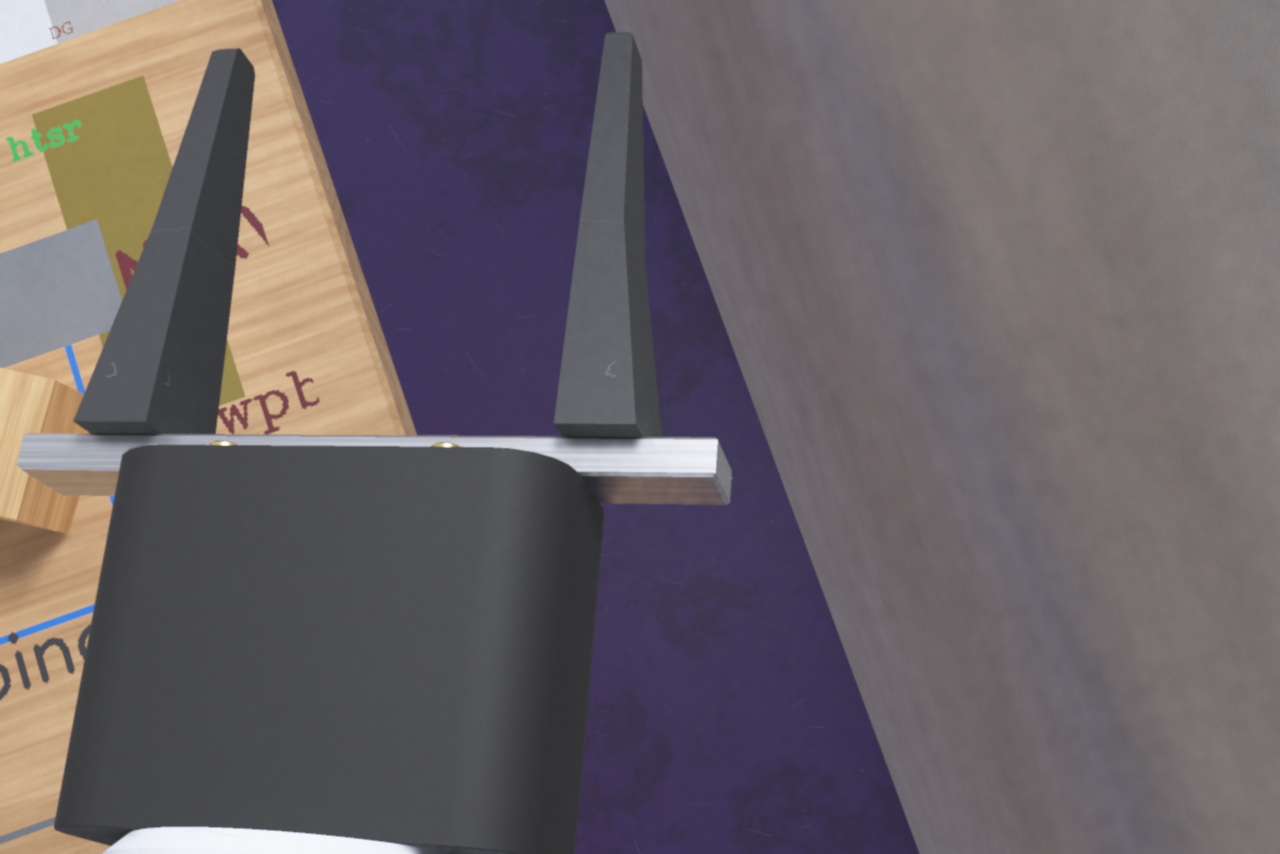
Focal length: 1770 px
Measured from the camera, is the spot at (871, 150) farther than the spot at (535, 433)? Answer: No
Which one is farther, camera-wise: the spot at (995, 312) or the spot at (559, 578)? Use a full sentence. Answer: From the camera's viewpoint, the farther of the spot at (995, 312) and the spot at (559, 578) is the spot at (995, 312).
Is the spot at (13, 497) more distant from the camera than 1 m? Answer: No
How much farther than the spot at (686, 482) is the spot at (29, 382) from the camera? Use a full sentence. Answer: The range offset of the spot at (29, 382) beyond the spot at (686, 482) is 0.192 m.
